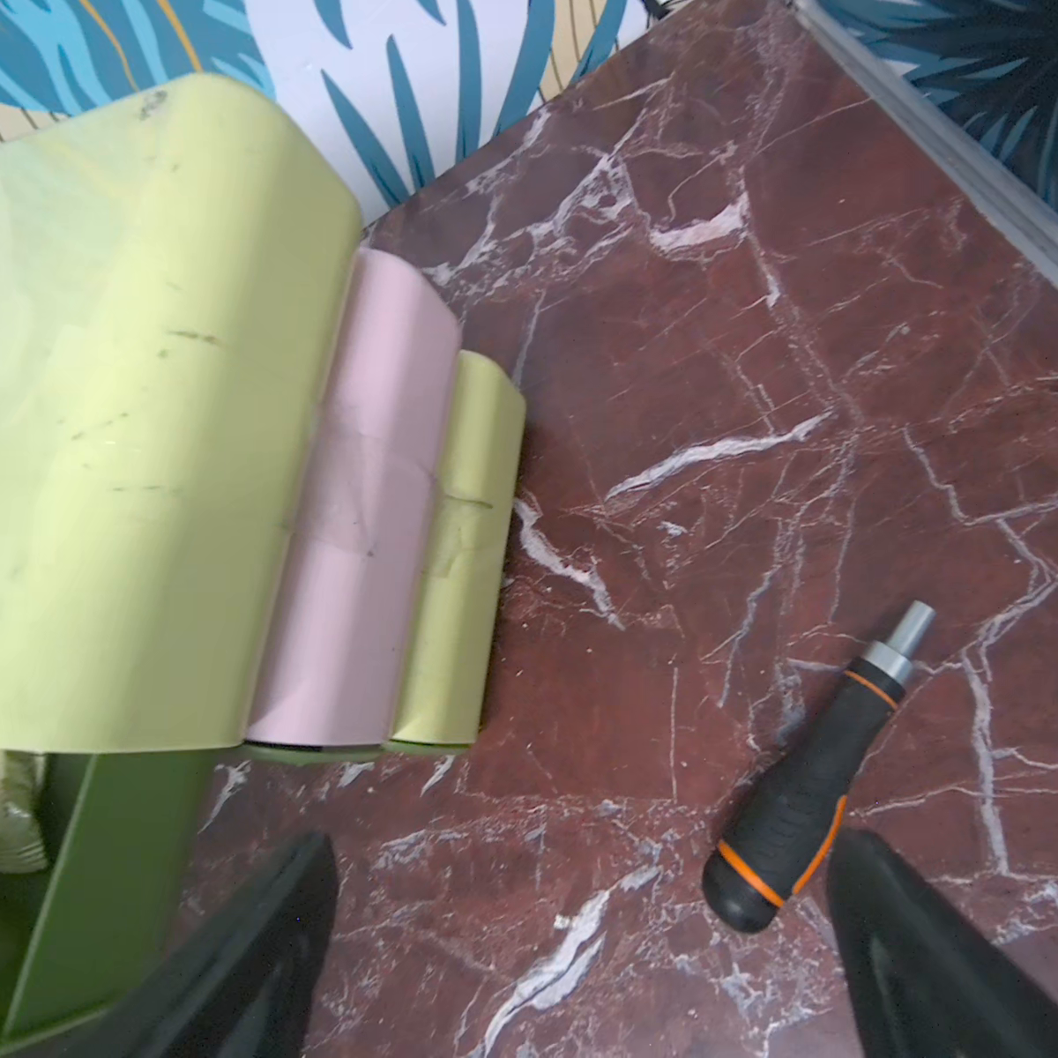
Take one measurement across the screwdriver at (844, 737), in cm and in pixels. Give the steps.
Actual span ≈ 15.3 cm
Edges: (725, 921), (930, 607)
Apparent span = √((930 − 725)² + (921 − 607)²) = 375 px
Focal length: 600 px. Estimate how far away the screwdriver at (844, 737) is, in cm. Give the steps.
Distance from the camera = focal length × actual span ÷ apparent span = 600 × 15.3 ÷ 375 = 24.5 cm
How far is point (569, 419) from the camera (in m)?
0.382
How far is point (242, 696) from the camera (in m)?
0.189
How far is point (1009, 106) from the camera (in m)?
0.356
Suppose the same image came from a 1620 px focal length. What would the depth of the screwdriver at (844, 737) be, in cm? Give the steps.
Distance from the camera = focal length × actual span ÷ apparent span = 1620 × 15.3 ÷ 375 = 66.1 cm
